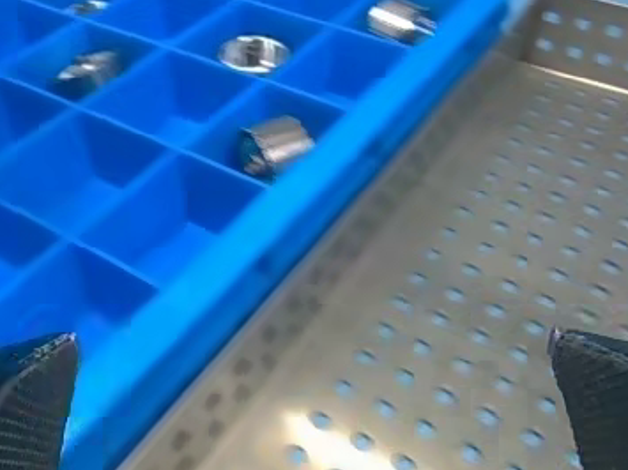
Q1. Camera distance of the point at column 444, row 99 (cm)? A rough figure will do. Write numbers in words.
A1. thirty-one centimetres

Q2. Quick one: depth of the point at column 331, row 133 (cm)? A rough figure will do. Write numbers in words.
A2. twenty-five centimetres

Q3. What's the as-the-crow-flies distance from the point at column 149, row 246 to the point at column 444, row 99 (cm)? A rough figure will do. Write numbers in words.
A3. fourteen centimetres

